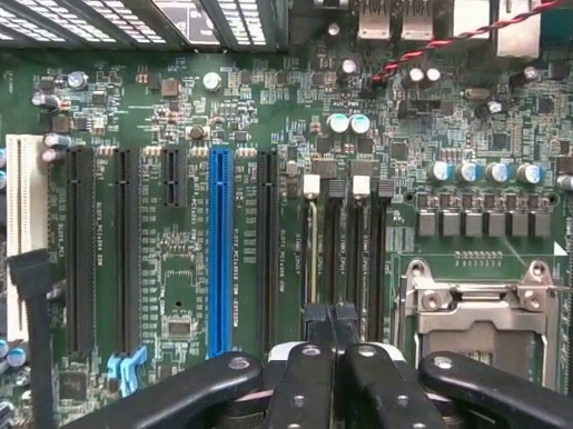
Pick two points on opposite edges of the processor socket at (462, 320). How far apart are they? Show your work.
Physical size ≈ 6.9 cm
Edge pixels: (410, 319), (558, 324)
Size in the image = √((558 - 410)² + (324 - 319)²) = 148 px
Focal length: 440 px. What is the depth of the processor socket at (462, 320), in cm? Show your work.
Distance from the camera = focal length · physical size / size in the image = 440 · 6.9 / 148 = 20.5 cm
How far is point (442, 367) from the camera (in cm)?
10.0
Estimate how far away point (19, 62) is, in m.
0.190
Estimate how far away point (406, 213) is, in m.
0.198
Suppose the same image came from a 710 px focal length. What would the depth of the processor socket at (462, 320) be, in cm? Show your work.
Distance from the camera = focal length · physical size / size in the image = 710 · 6.9 / 148 = 33.1 cm
